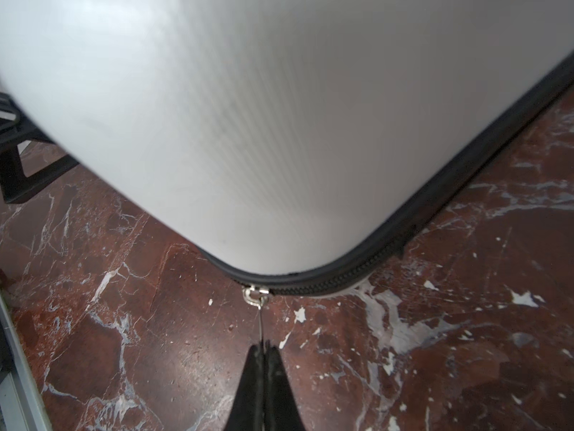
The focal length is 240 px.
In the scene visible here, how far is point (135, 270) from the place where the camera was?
0.823 ft

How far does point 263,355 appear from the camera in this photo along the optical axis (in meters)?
0.082

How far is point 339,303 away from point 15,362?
369mm

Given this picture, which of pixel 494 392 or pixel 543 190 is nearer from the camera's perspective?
pixel 494 392

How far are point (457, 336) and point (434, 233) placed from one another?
6.6 centimetres

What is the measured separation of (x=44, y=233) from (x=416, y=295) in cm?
46.1

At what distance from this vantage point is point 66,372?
0.225 meters

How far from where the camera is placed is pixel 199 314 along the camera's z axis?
216 mm

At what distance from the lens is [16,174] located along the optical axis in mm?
182

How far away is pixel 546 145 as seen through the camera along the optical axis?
0.669 ft

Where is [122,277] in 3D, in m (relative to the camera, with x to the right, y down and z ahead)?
(-0.183, 0.065, 0.251)

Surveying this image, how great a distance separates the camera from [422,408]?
0.161 meters

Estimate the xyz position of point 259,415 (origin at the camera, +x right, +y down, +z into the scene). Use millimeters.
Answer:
(-7, 48, 62)

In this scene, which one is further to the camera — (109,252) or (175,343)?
(109,252)

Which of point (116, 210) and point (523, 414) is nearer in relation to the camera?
point (523, 414)

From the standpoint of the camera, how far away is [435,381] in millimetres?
165

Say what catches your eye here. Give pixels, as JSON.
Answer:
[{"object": "black zipper band", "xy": [409, 231]}]

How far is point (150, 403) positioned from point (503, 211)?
0.313 meters
